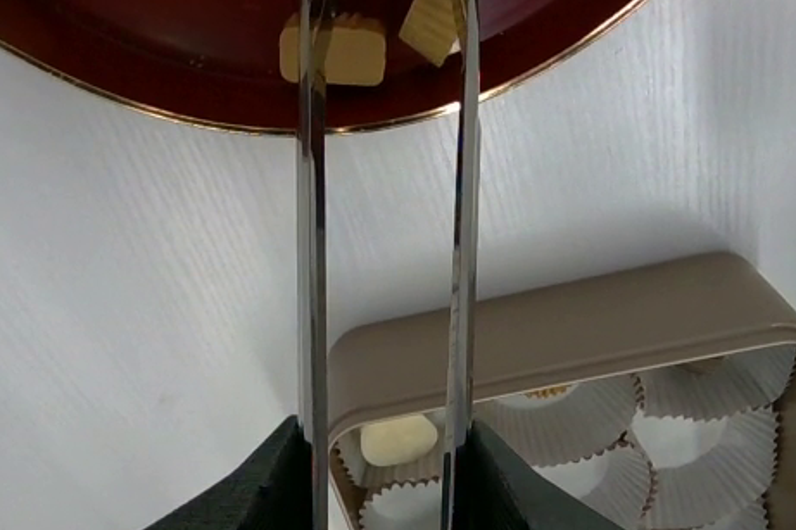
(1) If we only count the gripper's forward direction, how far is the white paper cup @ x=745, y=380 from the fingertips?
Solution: Approx. 8.5 centimeters
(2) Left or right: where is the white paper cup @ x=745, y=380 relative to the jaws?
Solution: Right
